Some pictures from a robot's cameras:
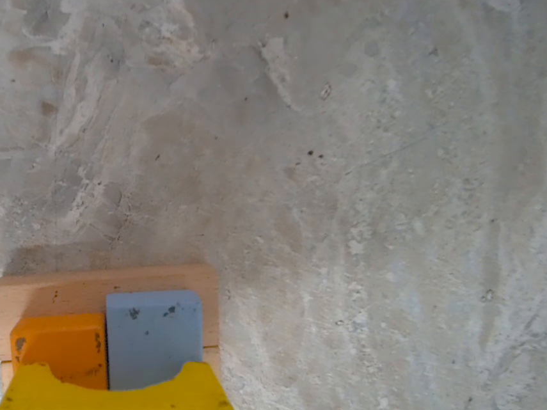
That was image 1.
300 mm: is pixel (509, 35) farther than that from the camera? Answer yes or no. No.
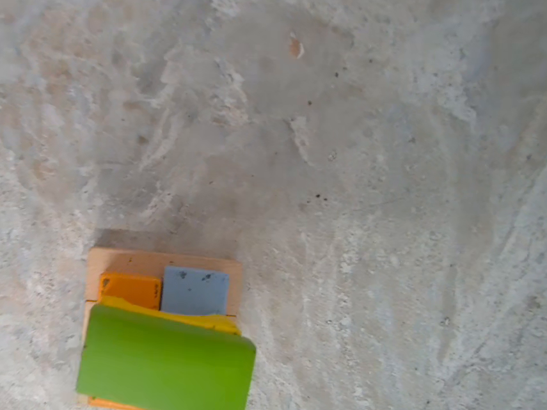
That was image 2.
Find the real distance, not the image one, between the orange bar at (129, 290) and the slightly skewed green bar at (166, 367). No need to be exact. Looks like 52 mm.
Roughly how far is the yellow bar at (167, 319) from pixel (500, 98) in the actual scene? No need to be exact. Estimated: 199 mm.
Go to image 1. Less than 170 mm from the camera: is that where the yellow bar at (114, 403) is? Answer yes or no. Yes.
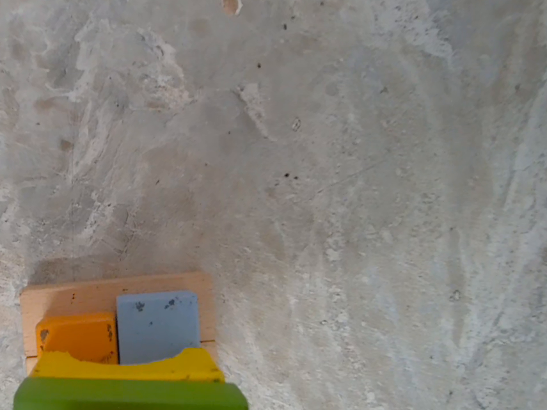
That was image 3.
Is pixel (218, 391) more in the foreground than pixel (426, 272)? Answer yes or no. Yes.
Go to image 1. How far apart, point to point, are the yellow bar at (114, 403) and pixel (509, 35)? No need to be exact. 176 mm or so.
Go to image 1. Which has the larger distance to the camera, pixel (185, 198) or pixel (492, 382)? Pixel (492, 382) lies farther out.
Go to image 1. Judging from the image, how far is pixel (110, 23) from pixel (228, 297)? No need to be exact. It's about 99 mm.
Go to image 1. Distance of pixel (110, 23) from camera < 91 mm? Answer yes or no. No.
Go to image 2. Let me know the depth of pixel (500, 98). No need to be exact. The depth is 266 mm.
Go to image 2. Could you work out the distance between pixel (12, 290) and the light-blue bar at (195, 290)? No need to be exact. 98 mm
